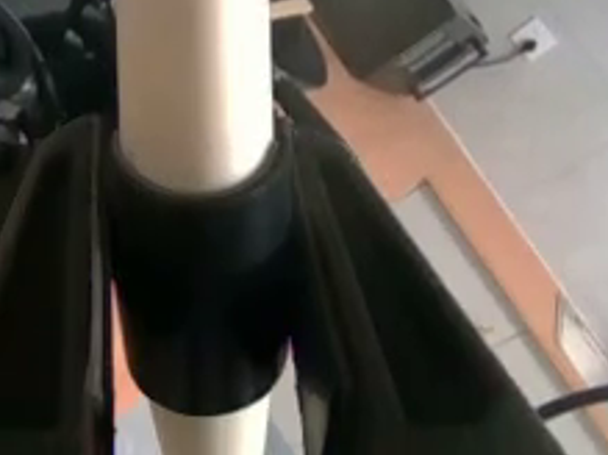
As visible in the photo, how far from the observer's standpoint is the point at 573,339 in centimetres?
176.8

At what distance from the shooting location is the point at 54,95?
796 mm

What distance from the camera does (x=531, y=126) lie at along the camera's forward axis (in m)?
1.90

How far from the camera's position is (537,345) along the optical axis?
1568mm

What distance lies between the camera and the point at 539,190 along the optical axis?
1.91 metres
